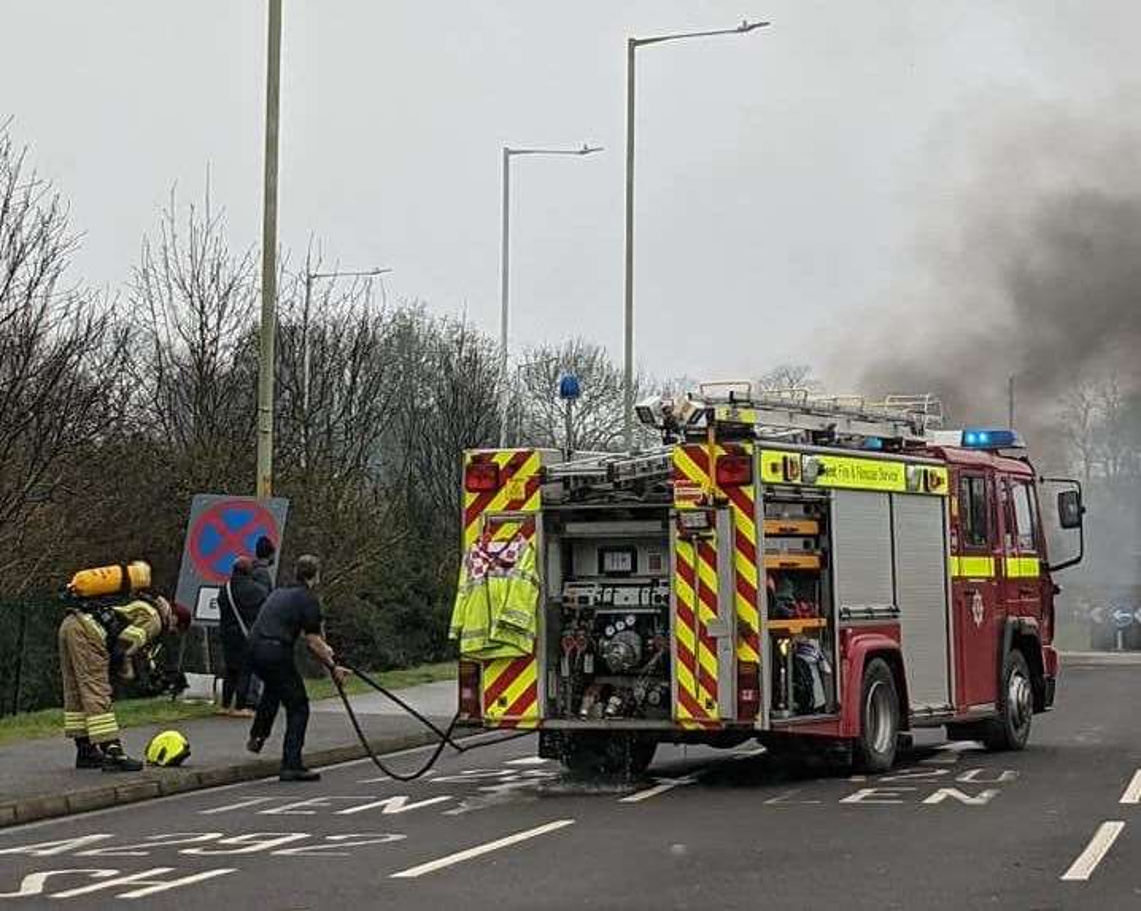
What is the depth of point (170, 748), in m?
16.047
